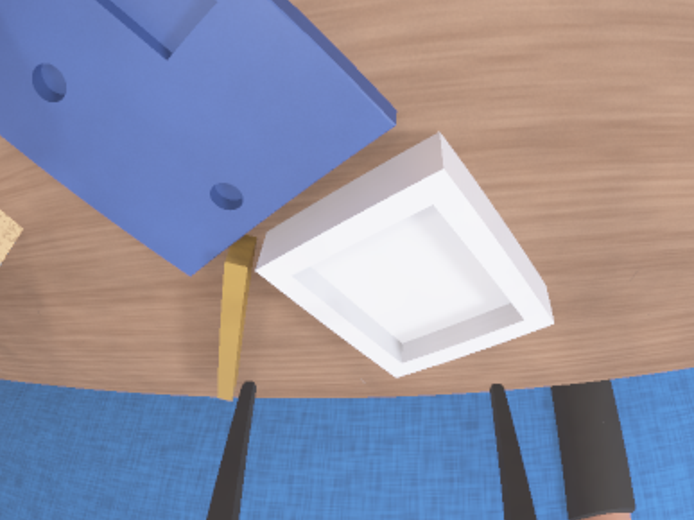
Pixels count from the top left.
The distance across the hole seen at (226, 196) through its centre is 1.1cm.
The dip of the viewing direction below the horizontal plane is 43 degrees.
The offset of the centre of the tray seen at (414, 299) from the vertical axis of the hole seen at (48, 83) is 13.4cm.
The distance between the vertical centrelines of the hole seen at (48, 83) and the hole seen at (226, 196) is 6.7cm.
